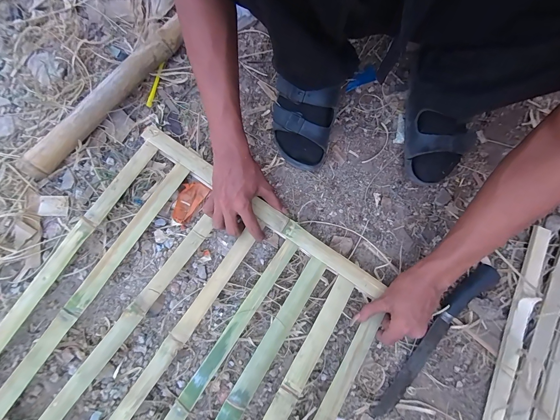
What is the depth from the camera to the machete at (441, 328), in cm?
42.7
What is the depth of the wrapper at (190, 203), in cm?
46.3
